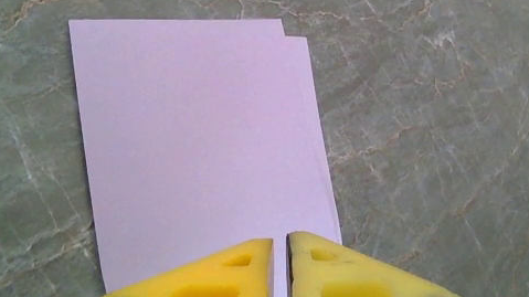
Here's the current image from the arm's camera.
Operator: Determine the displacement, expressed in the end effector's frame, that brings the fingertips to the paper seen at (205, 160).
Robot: left by 2.8 cm, down by 2.1 cm and forward by 6.7 cm
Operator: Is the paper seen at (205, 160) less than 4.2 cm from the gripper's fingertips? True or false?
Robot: false
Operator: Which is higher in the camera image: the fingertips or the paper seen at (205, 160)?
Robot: the paper seen at (205, 160)
